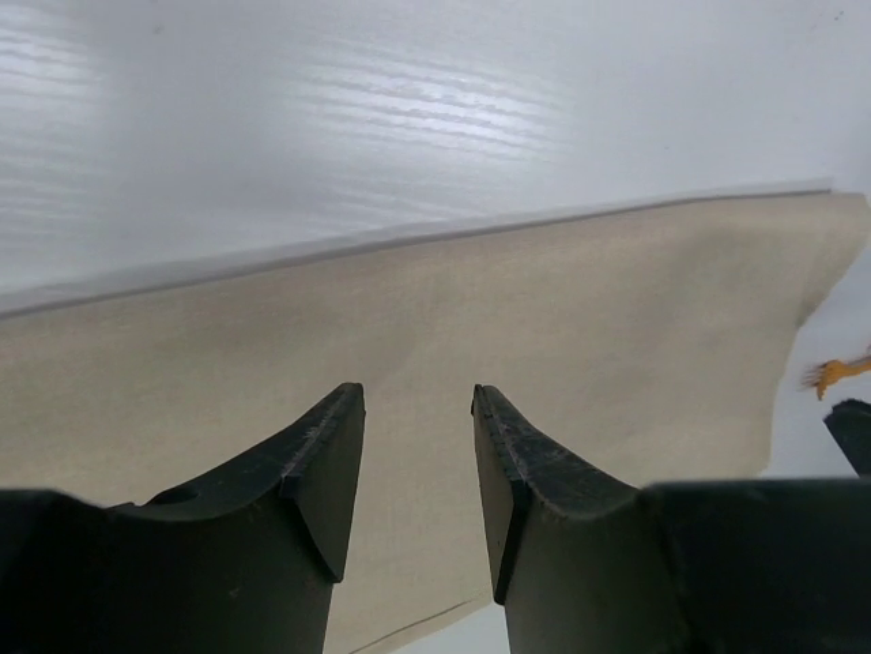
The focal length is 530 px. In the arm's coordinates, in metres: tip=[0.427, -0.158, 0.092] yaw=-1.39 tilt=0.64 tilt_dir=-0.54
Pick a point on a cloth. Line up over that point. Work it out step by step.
Cloth: pixel (636, 330)
Where the gripper would land: (334, 300)
Error right in the picture ≈ 0.173 m
Error up in the picture ≈ -0.049 m
Picture right, in the arm's axes = (cos(yaw), sin(yaw)) = (cos(-1.39), sin(-1.39)) = (0.180, -0.984)
Picture up, in the arm's axes = (-sin(yaw), cos(yaw)) = (0.984, 0.180)
Move = error right × picture right + error up × picture up = 0.173 × (0.180, -0.984) + (-0.049) × (0.984, 0.180) = (-0.017, -0.179) m
New position = tip + move = (0.427, -0.158) + (-0.017, -0.179) = (0.410, -0.337) m
Distance to move = √((-0.017)² + (-0.179)²) = 0.180 m
Already lined up (within 0.02 m)? 0.180 ≥ 0.02, so no
